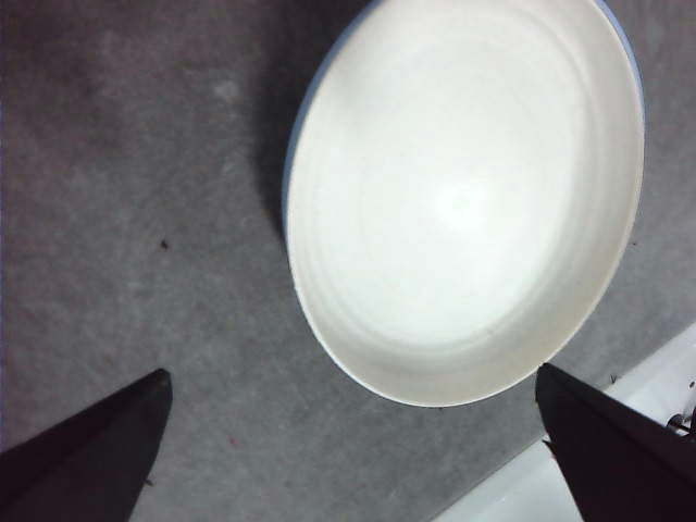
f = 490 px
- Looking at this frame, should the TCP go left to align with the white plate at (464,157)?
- no
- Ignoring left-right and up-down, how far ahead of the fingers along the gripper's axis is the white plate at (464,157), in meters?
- About 0.143 m.
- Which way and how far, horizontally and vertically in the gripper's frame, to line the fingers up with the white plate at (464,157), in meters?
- Right 0.053 m and up 0.034 m.
